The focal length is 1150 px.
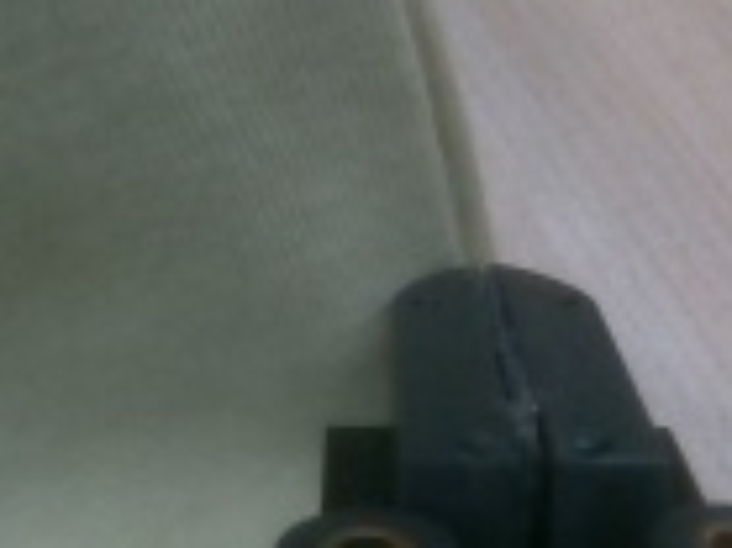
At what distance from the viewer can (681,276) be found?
0.123 meters

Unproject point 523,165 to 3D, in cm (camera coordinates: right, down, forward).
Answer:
(1.8, -1.2, 13.1)

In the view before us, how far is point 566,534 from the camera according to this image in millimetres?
69

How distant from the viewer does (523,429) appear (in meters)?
0.073

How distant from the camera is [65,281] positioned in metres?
0.098

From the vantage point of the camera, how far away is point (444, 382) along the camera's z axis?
0.079 metres

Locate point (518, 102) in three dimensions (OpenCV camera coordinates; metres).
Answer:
(0.018, -0.020, 0.135)

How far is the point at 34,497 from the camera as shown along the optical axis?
0.099 meters

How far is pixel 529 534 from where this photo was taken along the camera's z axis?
7.1 cm

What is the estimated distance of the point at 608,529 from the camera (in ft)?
0.226

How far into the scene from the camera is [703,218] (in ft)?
0.414

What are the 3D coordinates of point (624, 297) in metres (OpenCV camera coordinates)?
(0.028, 0.003, 0.122)
